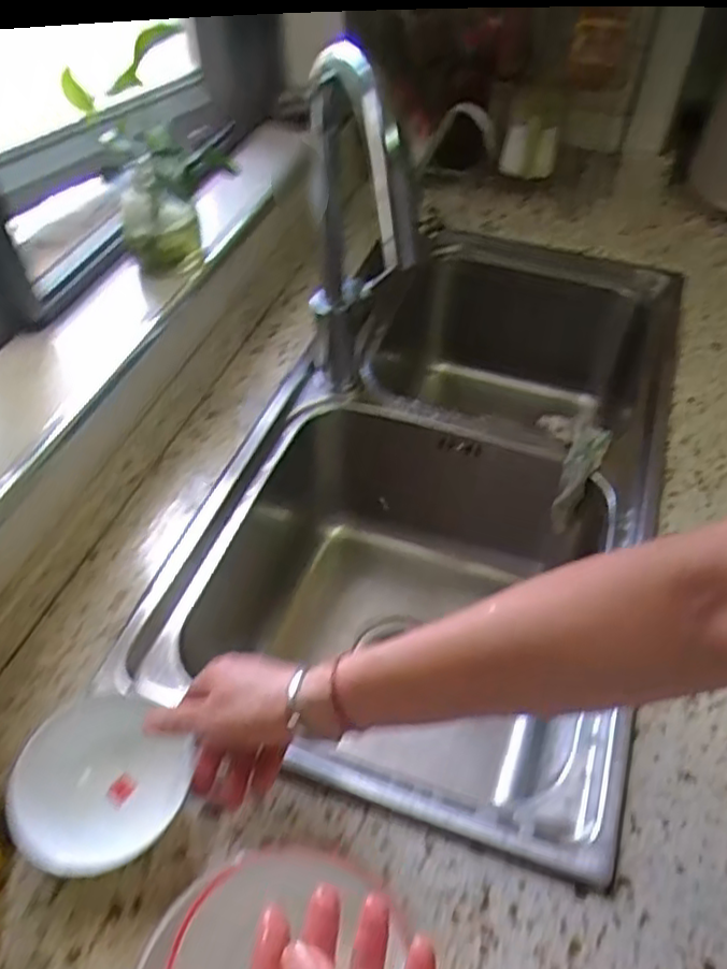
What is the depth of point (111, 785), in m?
0.451
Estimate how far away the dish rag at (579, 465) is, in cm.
74.3
